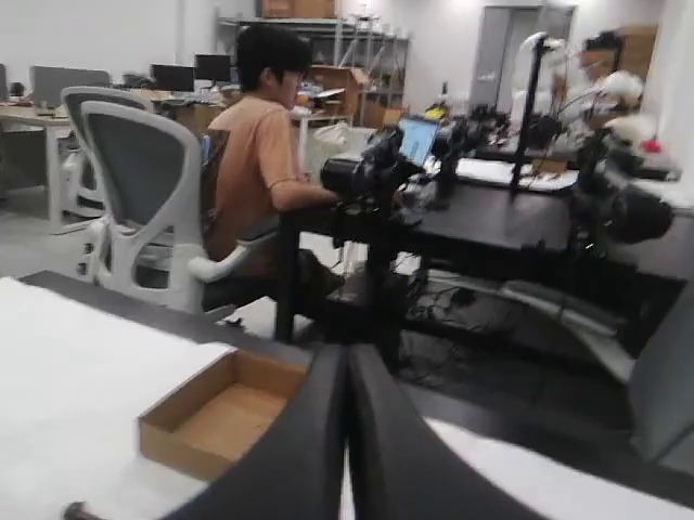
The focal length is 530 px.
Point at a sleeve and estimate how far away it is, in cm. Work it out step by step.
Position in the image: (275, 145)
Opposite edges: (257, 152), (294, 145)
Size in the image = sqrt((294 - 257)^2 + (152 - 145)^2) = 38 px
Actual size ≈ 11.3 cm
Depth = focal length * actual size / size in the image = 530 * 11.3 / 38 = 157.6 cm
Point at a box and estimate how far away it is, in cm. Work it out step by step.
Position in the image: (203, 427)
Opposite edges: (160, 462), (283, 364)
Size in the image = sqrt((283 - 160)^2 + (462 - 364)^2) = 157 px
Actual size ≈ 16.7 cm
Depth = focal length * actual size / size in the image = 530 * 16.7 / 157 = 56.4 cm
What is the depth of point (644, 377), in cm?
106.8
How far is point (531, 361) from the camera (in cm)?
210.8
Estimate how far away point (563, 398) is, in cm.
189.6
